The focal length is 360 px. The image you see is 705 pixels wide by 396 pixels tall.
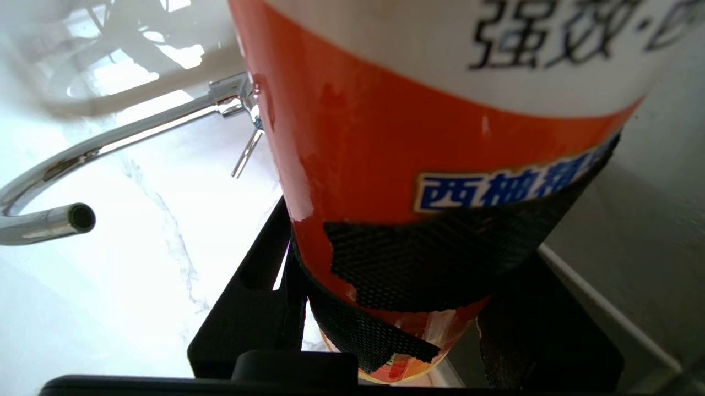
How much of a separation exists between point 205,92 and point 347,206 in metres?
0.484

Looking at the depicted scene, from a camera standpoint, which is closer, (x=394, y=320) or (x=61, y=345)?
(x=394, y=320)

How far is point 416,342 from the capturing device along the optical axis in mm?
90

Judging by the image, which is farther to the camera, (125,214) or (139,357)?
(139,357)

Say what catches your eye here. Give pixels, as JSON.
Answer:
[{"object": "orange-and-white detergent bottle", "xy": [441, 138]}]

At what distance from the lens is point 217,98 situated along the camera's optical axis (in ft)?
1.358

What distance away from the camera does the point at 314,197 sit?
63mm

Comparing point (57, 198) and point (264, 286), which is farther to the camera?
point (57, 198)

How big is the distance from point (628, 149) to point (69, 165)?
0.495m

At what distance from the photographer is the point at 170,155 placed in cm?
51.0

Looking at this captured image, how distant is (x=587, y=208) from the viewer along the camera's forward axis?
37.4 cm

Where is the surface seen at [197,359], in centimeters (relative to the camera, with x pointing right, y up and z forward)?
(-3.1, -3.2, 7.2)

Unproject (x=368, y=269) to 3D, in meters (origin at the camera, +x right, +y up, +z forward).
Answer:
(0.003, -0.013, 0.070)

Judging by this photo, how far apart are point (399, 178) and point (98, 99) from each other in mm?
504

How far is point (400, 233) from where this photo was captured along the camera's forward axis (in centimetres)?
6.1

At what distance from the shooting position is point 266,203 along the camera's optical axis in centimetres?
63.7

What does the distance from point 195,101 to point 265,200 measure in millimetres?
249

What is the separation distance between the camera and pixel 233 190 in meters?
0.592
